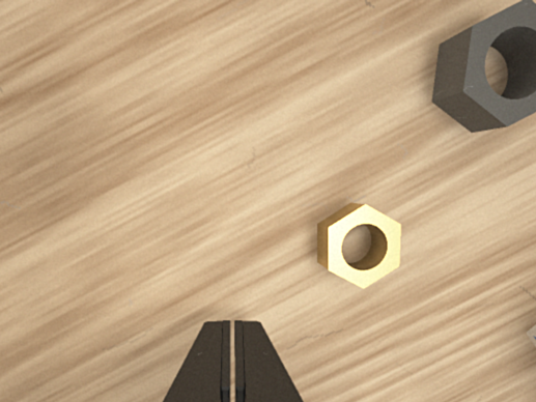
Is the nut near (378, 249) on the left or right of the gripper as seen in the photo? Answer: right
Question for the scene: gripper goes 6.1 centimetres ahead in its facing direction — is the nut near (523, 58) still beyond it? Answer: no
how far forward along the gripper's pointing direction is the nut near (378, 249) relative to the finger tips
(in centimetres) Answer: 1.2 centimetres
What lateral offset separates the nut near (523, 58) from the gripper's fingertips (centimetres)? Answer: right by 7.6 centimetres
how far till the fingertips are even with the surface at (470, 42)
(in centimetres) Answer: 2.0 centimetres
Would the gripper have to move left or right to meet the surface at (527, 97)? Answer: right
